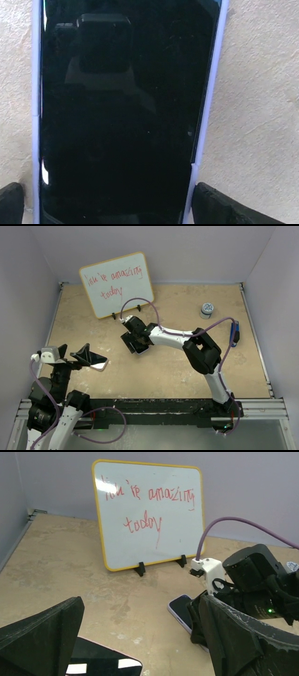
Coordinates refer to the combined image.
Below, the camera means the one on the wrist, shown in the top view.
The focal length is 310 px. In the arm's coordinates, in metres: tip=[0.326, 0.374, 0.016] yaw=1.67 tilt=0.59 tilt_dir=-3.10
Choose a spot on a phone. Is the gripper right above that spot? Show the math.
Phone: pixel (116, 124)
Going straight down, the gripper lands at: (107, 188)
Error right in the picture ≈ 0.004 m
Error up in the picture ≈ 0.032 m
Picture right, in the arm's axes = (cos(yaw), sin(yaw)) = (cos(1.67), sin(1.67)) = (-0.099, 0.995)
Picture up, in the arm's axes = (-sin(yaw), cos(yaw)) = (-0.995, -0.099)
Move = error right × picture right + error up × picture up = 0.004 × (-0.099, 0.995) + 0.032 × (-0.995, -0.099) = (-0.032, 0.001) m
New position = tip + move = (0.326, 0.374) + (-0.032, 0.001) = (0.294, 0.375) m
Distance to move = √((-0.032)² + 0.001²) = 0.032 m
Lined up (within 0.02 m)? 0.032 ≥ 0.02, so no
